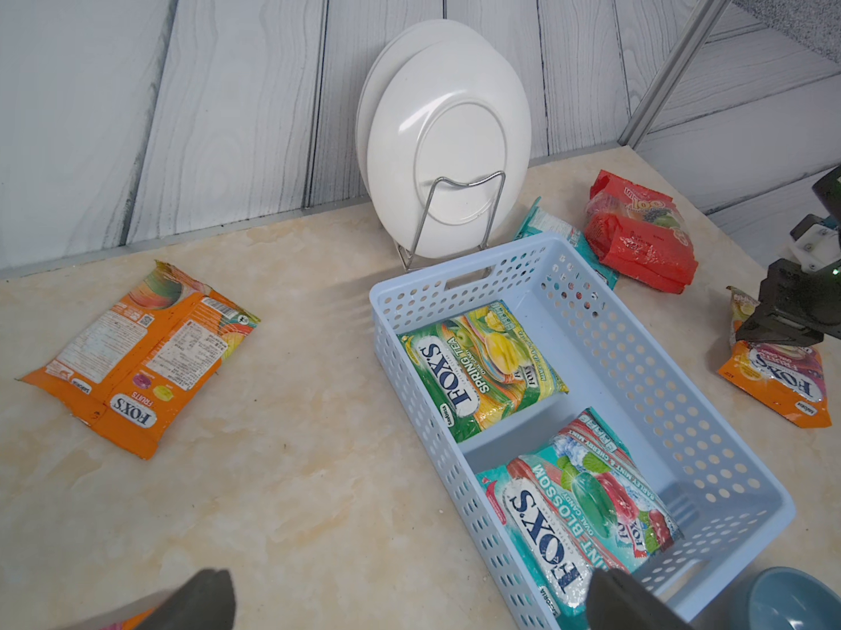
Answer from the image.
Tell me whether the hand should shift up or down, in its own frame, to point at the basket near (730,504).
Down.

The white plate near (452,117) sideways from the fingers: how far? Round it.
Right 5 cm.

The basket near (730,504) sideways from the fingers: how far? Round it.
Right 32 cm.

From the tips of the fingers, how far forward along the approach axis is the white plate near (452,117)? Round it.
37 cm.

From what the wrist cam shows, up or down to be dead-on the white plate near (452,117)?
Up.

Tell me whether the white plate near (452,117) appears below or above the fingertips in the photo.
Above.

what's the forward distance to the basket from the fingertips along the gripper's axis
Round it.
20 cm.

